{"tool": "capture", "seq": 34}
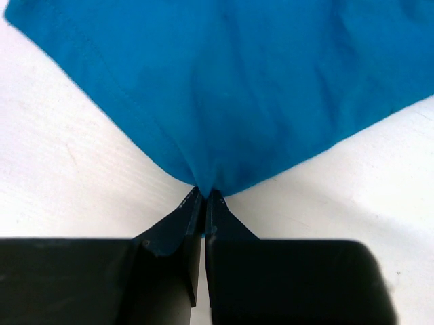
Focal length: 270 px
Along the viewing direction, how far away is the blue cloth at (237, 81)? about 0.130 m
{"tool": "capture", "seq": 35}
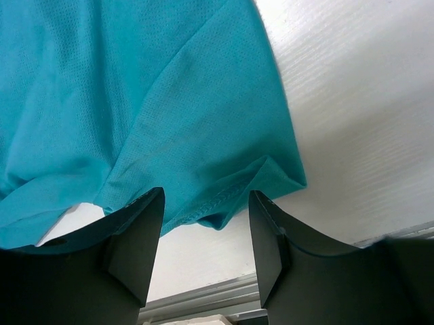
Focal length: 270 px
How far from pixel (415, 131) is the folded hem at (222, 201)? about 0.114 m
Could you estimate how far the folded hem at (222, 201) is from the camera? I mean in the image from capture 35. about 0.178 m
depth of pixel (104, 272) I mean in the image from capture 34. about 0.032 m
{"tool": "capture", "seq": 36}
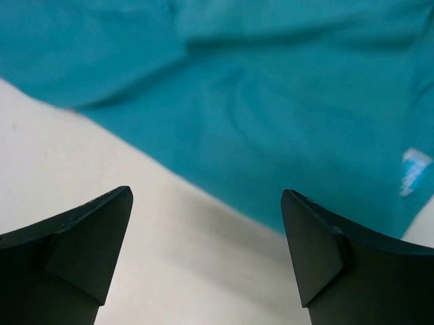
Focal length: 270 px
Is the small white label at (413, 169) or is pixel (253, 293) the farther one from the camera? pixel (253, 293)
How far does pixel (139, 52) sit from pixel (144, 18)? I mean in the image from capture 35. about 0.018 m
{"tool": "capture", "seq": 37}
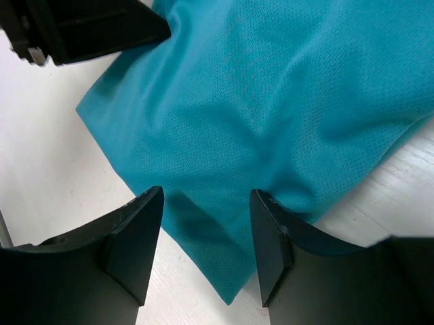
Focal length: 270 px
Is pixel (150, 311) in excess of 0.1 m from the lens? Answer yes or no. yes
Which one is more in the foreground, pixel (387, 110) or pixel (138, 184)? pixel (387, 110)
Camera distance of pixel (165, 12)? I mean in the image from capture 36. about 0.211 m
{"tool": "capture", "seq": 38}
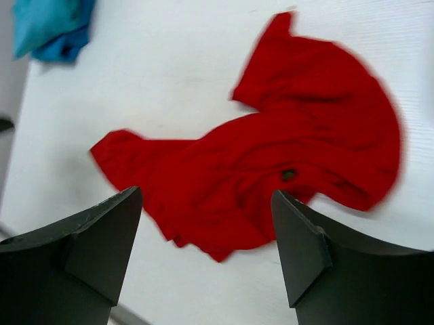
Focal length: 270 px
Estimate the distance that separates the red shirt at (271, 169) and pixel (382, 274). about 0.262 m
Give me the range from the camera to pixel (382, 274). about 0.051 m
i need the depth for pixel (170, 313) about 0.387 m
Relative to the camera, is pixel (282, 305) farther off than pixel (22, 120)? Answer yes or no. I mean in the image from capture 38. no
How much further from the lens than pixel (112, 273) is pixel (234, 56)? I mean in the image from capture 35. about 0.058 m
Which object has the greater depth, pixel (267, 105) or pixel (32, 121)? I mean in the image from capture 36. pixel (32, 121)
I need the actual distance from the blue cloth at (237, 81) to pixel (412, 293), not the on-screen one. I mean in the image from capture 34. about 0.170 m
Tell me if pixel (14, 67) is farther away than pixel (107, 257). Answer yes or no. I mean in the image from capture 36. yes
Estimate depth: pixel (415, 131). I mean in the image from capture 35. about 0.132 m
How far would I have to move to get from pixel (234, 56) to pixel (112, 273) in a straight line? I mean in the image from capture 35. about 0.113 m
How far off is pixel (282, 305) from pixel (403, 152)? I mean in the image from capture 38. about 0.214 m
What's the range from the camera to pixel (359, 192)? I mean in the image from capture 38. about 0.271 m
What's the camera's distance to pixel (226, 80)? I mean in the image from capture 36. about 0.204 m
